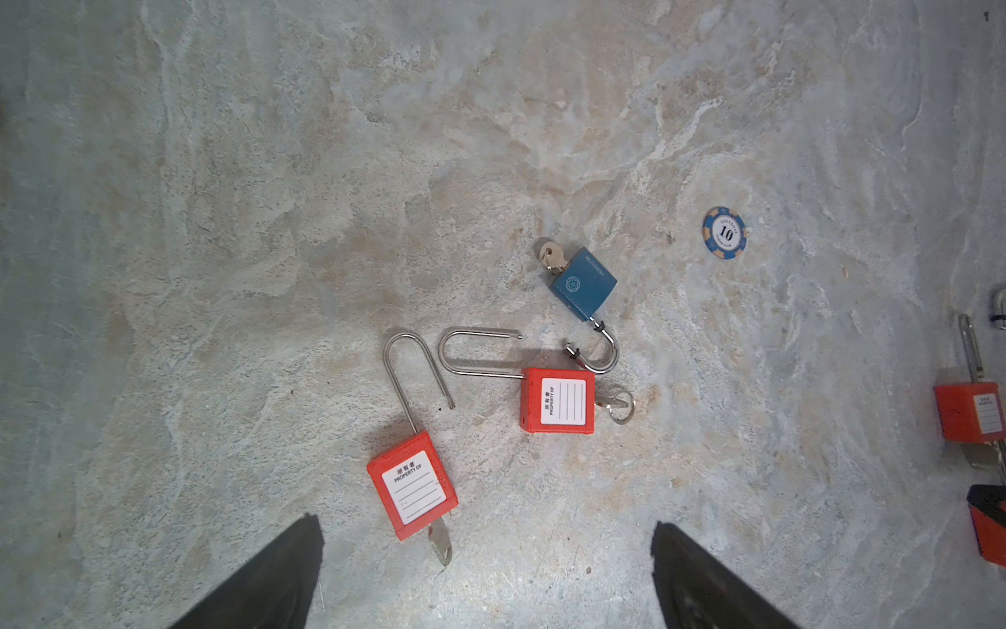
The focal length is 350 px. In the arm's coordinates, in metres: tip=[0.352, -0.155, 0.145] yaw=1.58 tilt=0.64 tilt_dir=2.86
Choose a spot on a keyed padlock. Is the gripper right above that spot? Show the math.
Keyed padlock: pixel (412, 485)
Where the gripper would land: (441, 455)
Offset right in the image ≈ -0.016 m
Offset up in the image ≈ -0.015 m
Image right, in the arm's axes = (cos(yaw), sin(yaw)) = (cos(1.58), sin(1.58)) = (-0.009, 1.000)
Image up, in the arm's axes = (-sin(yaw), cos(yaw)) = (-1.000, -0.009)
Move = offset right · image right + offset up · image up = -0.016 · (-0.009, 1.000) + (-0.015) · (-1.000, -0.009) = (0.015, -0.016) m
New position = tip + move = (0.352, -0.155) + (0.015, -0.016) = (0.367, -0.171) m
Length of the move = √(0.015² + (-0.016)²) = 0.022 m
Lined up (within 0.02 m)? 0.022 ≥ 0.02, so no
